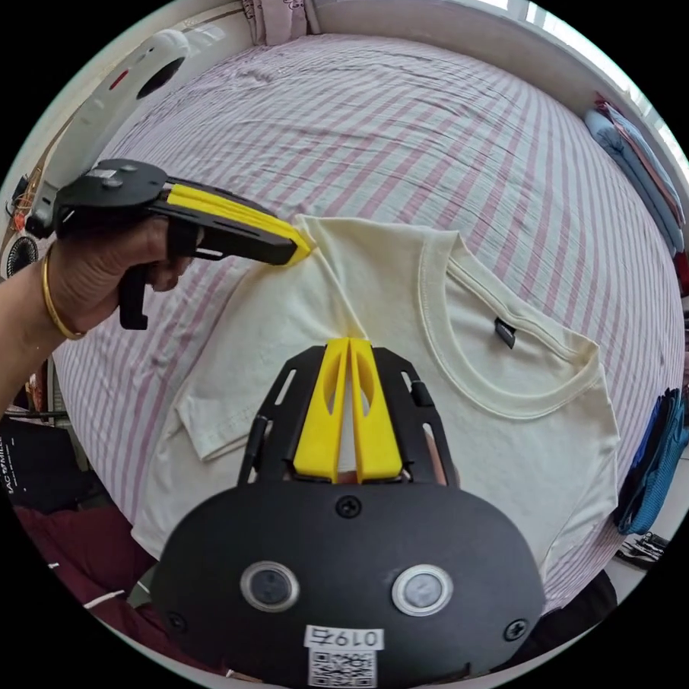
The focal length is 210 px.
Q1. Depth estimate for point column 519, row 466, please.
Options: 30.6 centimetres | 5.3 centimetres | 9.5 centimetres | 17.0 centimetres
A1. 17.0 centimetres

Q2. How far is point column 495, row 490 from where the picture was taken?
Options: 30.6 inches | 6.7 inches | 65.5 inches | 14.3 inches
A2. 6.7 inches

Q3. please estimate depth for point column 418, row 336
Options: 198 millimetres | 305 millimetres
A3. 198 millimetres

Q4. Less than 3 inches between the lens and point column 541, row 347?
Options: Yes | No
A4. No

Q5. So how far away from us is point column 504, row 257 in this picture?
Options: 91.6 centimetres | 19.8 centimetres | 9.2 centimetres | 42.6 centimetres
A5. 19.8 centimetres

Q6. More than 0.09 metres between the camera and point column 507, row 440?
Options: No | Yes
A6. Yes

